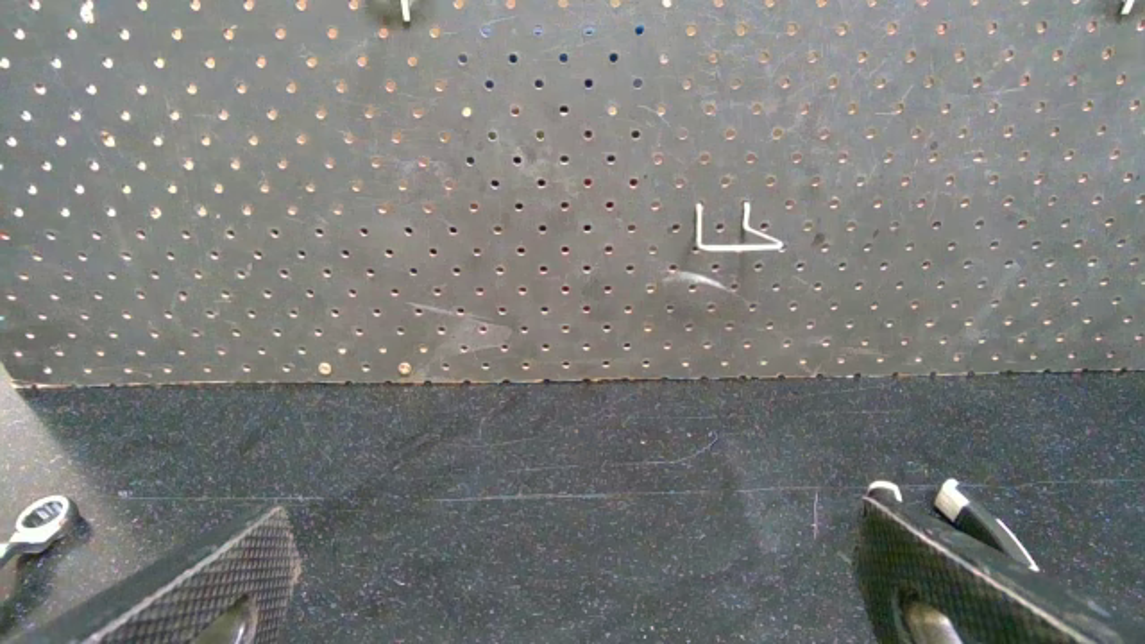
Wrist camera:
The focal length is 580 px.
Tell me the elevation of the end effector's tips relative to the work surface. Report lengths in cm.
15.2 cm.
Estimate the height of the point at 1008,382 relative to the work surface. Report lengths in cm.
0.0 cm.
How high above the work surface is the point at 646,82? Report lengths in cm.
18.5 cm.
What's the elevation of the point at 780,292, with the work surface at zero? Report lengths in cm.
6.4 cm.
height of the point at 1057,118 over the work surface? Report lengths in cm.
16.7 cm.
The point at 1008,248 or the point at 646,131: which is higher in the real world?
The point at 646,131.
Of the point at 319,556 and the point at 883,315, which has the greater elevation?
The point at 883,315.
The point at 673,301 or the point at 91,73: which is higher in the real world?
The point at 91,73.
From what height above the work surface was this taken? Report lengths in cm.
23.2 cm.
